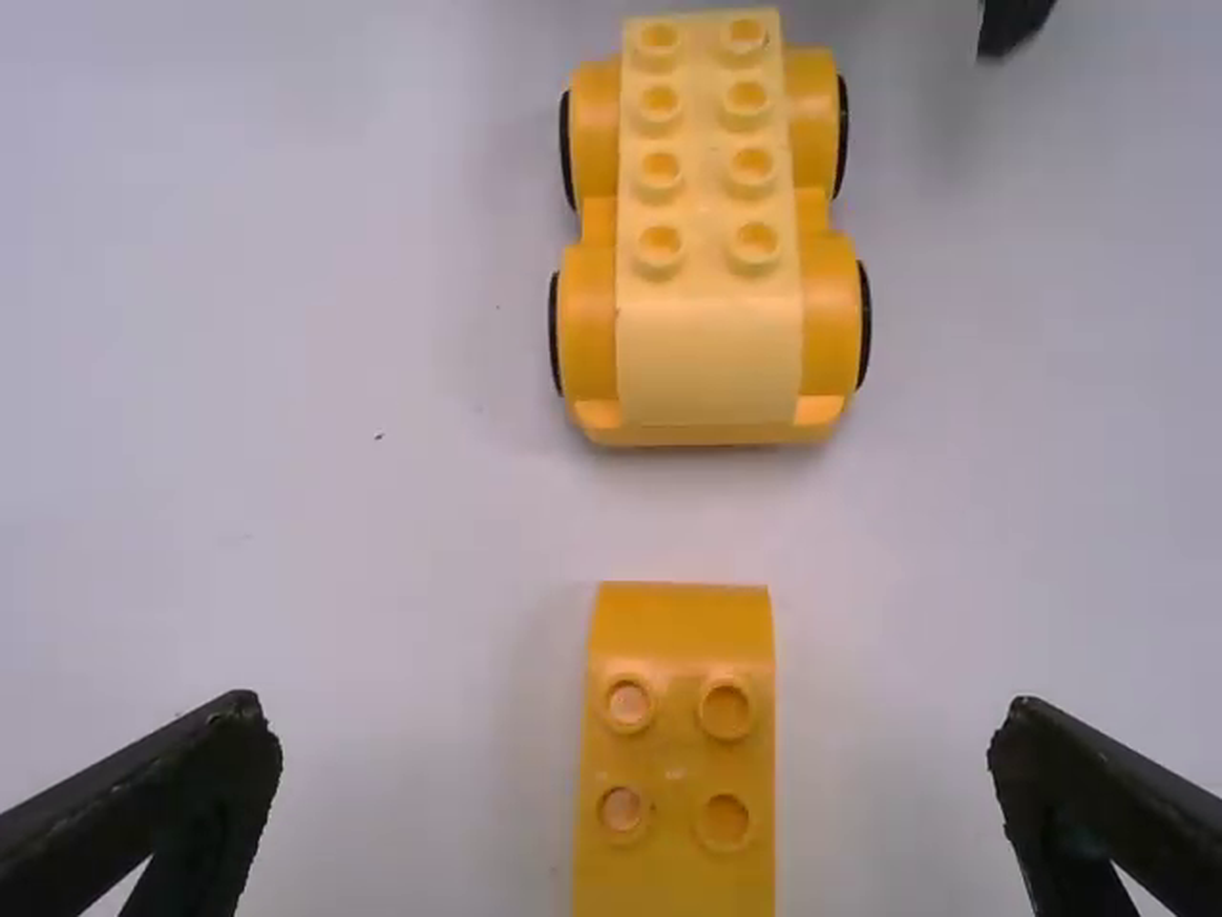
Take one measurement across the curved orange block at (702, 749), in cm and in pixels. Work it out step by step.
Physical size ≈ 3.0 cm
Endpoints: (581, 749), (774, 749)
Size in the image = 774 - 581 = 193 px
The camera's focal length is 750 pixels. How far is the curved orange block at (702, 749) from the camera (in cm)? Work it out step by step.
Depth = focal length × physical size / size in the image = 750 × 3.0 / 193 = 11.7 cm
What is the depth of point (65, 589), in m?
0.160
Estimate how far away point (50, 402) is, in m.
0.177
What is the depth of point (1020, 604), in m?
0.143
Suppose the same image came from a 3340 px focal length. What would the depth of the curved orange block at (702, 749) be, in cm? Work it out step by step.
Depth = focal length × physical size / size in the image = 3340 × 3.0 / 193 = 51.9 cm
